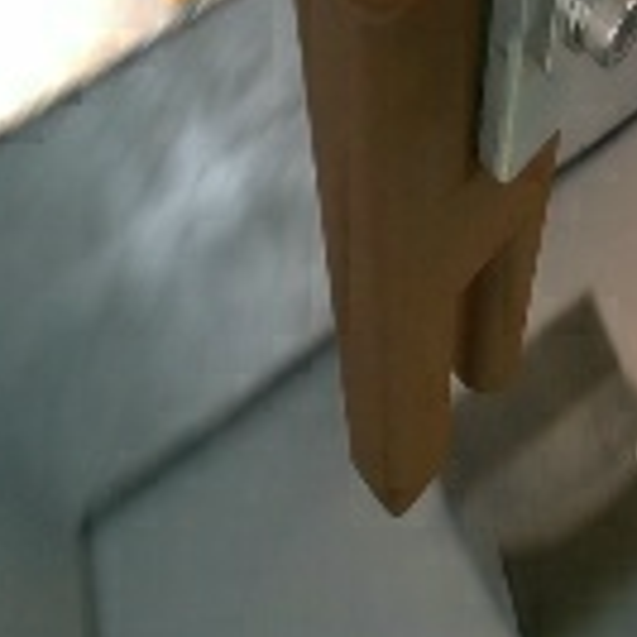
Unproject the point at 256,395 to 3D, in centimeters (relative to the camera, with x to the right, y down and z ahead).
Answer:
(-4.1, 3.9, 53.3)

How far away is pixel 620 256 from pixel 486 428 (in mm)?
145

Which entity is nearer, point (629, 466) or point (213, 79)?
point (629, 466)

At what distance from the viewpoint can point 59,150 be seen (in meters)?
0.542

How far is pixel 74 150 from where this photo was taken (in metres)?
0.542

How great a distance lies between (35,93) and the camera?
25.09 inches

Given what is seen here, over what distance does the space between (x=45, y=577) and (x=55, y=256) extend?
0.519 feet

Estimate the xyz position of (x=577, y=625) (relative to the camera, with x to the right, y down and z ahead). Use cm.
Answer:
(12.7, 11.2, 36.4)

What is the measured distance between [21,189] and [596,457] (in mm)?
400

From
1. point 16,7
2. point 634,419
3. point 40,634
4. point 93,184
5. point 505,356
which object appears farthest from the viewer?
point 16,7

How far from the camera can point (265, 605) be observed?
44.0 centimetres

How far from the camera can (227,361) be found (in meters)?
0.530

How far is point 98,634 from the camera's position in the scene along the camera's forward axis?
0.472 m

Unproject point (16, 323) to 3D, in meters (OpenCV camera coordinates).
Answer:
(-0.200, 0.001, 0.530)

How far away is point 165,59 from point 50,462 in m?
0.221

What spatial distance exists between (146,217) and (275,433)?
0.145 meters

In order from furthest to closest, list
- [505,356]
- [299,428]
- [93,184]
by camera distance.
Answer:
[93,184], [299,428], [505,356]

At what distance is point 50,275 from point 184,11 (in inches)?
7.41

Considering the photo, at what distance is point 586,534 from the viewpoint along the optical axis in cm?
33.5

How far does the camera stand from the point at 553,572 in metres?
0.337

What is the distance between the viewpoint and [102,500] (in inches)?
20.65

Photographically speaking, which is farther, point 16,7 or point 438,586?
point 16,7

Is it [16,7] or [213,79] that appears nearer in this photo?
[213,79]
